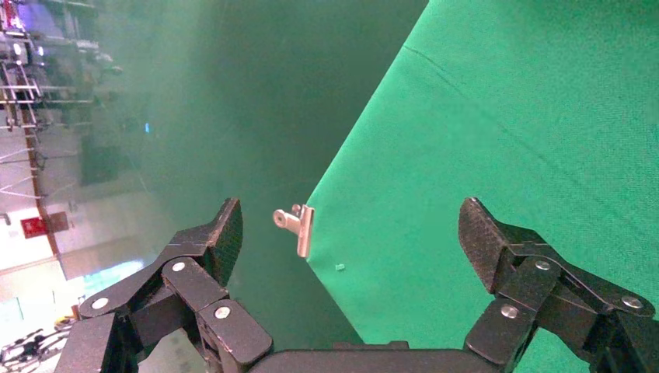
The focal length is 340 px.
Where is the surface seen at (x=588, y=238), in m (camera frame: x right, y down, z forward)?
(0.186, 0.035, 0.242)

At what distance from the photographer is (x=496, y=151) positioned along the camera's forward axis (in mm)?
270

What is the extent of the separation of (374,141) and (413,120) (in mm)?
48

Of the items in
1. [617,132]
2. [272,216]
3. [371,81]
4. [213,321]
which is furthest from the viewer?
[272,216]

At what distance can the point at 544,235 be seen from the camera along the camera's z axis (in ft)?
0.853

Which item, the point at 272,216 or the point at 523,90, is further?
the point at 272,216

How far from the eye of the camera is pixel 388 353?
2.89 inches

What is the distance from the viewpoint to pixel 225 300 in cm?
9.1

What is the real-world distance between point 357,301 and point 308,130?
21.8 cm

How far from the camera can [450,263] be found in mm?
321

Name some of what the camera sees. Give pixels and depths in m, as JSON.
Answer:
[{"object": "small metal clip", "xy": [295, 227], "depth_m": 0.468}]

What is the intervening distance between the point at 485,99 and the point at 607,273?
0.503 feet

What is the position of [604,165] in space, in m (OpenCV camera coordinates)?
(0.185, -0.017, 0.226)

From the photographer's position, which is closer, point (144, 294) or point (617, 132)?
point (144, 294)

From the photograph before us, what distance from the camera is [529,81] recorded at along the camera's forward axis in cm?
24.3

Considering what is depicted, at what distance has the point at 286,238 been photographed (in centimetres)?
49.0

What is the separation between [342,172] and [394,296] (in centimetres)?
15.1

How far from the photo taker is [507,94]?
255 millimetres
